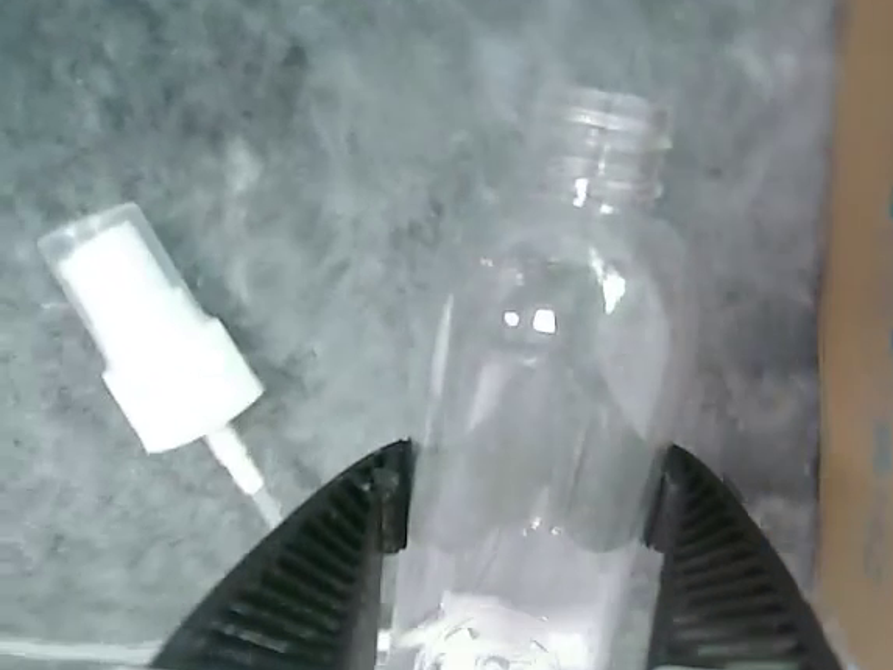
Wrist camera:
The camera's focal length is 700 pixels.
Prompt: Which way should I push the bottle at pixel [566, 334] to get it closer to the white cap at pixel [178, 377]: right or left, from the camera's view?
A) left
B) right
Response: A

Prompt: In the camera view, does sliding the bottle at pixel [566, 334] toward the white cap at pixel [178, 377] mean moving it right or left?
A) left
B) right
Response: A

